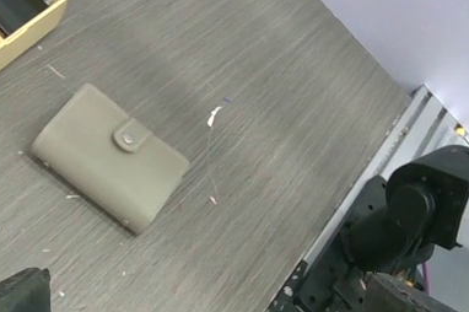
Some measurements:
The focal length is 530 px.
* **the wallet near column 97, row 146 - width:** 73 millimeters
* **the wallet near column 97, row 146 depth from viewpoint:** 399 millimeters
* **the wallet near column 97, row 146 size along longest axis:** 103 millimeters
